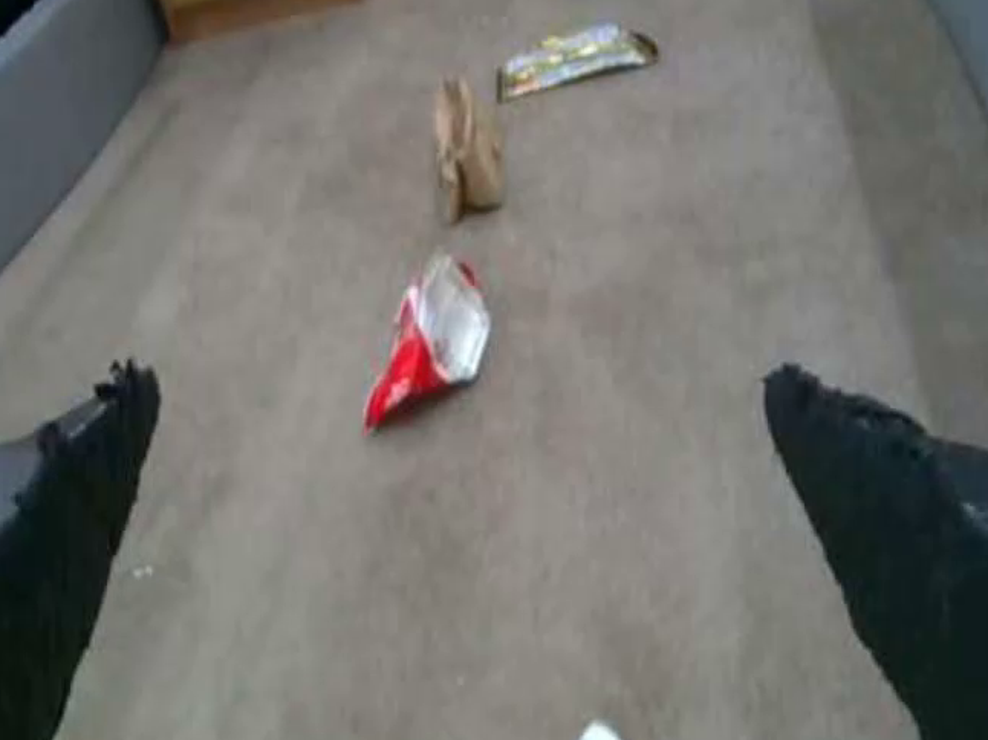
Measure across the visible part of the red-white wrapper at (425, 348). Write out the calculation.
Actual span ≈ 7.9 cm
Opposite edges: (395, 338), (479, 366)
Apparent span = √((479 - 395)² + (366 - 338)²) = 89 px
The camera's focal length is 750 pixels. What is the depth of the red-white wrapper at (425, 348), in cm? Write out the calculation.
Distance from the camera = focal length × actual span / apparent span = 750 × 7.9 / 89 = 66.6 cm
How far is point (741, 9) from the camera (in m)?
0.949
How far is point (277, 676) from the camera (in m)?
0.551
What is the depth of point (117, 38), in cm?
131.5
